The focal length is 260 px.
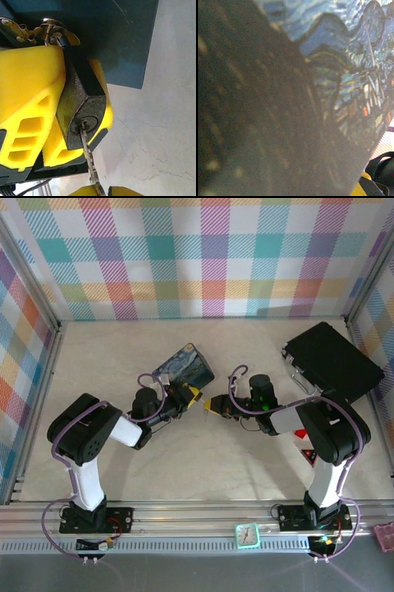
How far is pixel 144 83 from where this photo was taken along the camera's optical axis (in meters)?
0.23

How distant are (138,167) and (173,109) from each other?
0.224ft

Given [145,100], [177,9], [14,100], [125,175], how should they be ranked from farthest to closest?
[125,175] → [145,100] → [177,9] → [14,100]

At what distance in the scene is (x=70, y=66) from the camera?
0.09 m

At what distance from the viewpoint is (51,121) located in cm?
10.8

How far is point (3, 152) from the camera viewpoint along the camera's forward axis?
0.364 feet

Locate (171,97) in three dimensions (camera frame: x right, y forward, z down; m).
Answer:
(0.055, 0.194, 0.000)

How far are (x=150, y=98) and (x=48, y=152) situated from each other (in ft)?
0.39

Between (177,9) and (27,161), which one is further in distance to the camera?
(177,9)

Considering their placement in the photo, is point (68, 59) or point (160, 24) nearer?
point (68, 59)

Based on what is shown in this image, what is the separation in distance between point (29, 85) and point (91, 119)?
0.03 metres

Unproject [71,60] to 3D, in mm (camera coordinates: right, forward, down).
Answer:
(-10, 94, -13)

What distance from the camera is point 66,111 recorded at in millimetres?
96

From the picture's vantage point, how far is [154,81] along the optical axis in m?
0.22

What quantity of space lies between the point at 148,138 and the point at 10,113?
0.483ft

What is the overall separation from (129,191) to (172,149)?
0.366 ft

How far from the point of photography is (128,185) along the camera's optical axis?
241 millimetres

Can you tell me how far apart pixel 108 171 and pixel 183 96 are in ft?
0.47

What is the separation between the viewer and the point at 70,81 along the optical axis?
0.09m

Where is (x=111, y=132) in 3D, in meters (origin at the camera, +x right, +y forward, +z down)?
(0.015, 0.288, 0.039)

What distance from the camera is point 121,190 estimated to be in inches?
3.36

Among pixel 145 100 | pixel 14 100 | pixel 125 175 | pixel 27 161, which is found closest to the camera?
pixel 14 100
